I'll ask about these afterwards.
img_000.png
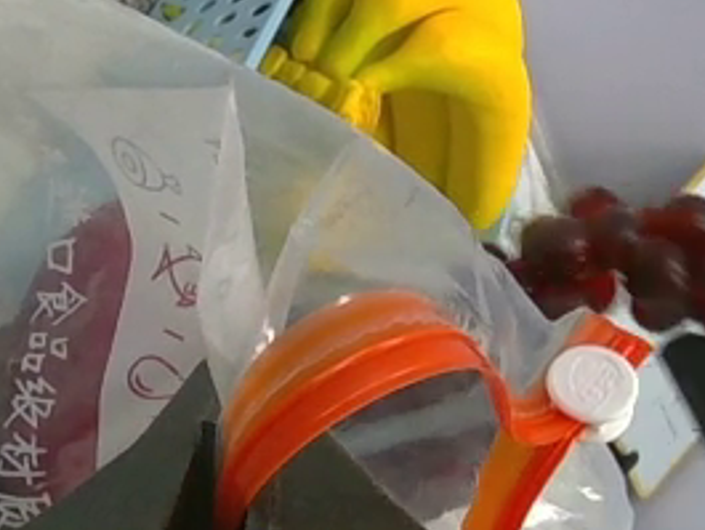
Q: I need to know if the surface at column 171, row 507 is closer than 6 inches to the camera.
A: Yep
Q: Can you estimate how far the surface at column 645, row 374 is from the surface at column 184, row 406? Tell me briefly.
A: Close to 34.4 inches.
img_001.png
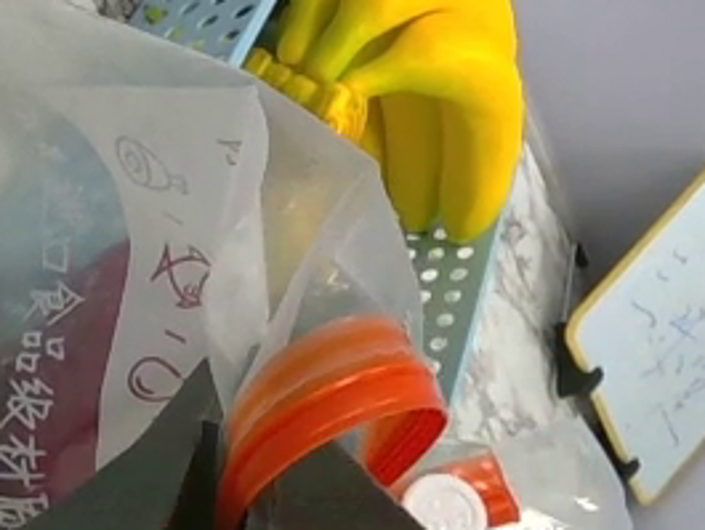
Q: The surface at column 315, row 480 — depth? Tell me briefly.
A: Depth: 3.7 inches.
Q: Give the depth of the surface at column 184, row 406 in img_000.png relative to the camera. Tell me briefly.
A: Looks like 4.6 inches.
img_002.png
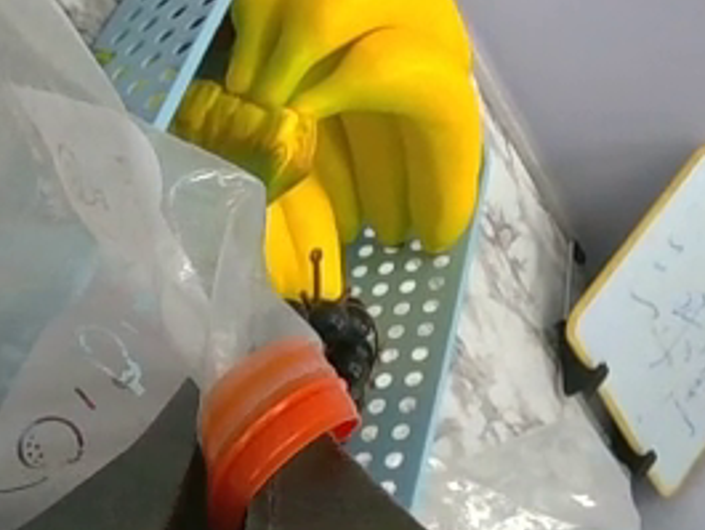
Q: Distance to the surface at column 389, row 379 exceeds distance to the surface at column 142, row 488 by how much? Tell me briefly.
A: The gap is 16.2 inches.
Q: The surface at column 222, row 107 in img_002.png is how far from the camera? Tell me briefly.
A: I'd estimate 15.9 inches.
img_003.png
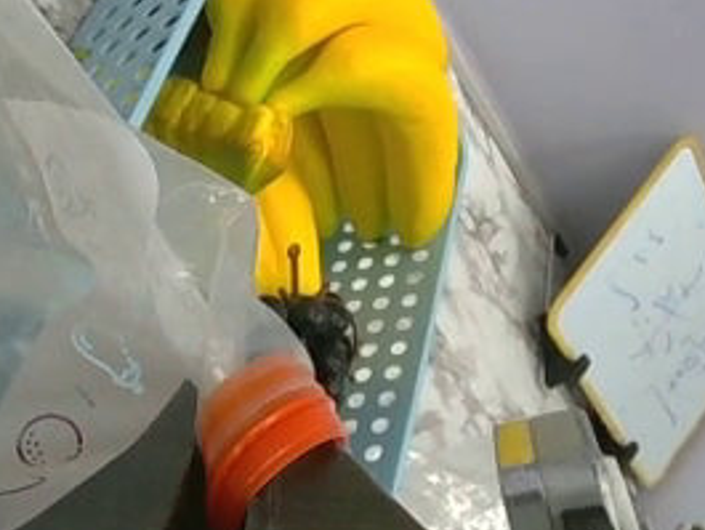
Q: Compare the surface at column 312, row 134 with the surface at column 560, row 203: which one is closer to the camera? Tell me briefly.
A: Pretty sure it's the surface at column 312, row 134.
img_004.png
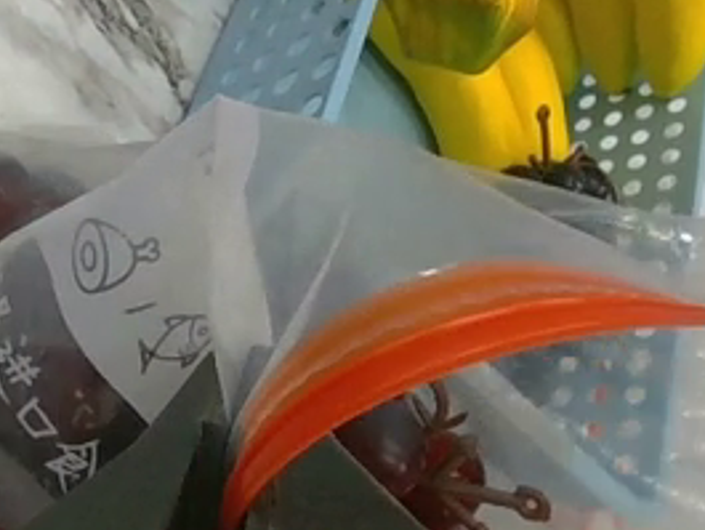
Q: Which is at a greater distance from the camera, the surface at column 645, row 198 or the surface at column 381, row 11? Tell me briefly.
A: The surface at column 645, row 198 is more distant.
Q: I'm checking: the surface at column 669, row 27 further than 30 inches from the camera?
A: Nope
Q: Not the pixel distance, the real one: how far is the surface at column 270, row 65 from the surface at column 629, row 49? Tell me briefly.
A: My estimate is 8.2 inches.
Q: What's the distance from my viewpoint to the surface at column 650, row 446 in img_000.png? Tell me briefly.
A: I'd say 39.3 inches.
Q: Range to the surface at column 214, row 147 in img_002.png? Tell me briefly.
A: 15.9 inches from the camera.
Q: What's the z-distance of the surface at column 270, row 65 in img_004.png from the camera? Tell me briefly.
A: It's roughly 12.5 inches from the lens.
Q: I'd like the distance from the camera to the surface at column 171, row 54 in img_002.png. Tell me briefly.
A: Approximately 14.8 inches.
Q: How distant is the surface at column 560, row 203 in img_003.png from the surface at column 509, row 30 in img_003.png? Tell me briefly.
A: About 8.1 inches, straight-line.
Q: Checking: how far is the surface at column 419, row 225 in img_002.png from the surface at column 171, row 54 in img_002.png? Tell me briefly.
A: Roughly 7.2 inches in a straight line.
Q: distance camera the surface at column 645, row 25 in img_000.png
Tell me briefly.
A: Looks like 32.0 inches.
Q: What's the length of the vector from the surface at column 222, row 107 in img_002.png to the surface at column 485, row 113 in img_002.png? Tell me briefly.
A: ~17.9 inches
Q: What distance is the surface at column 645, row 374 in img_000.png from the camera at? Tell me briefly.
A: Somewhere near 37.1 inches.
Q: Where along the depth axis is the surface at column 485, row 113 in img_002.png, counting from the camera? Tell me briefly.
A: Somewhere near 32.6 inches.
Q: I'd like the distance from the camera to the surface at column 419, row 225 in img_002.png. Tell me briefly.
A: It's 20.4 inches away.
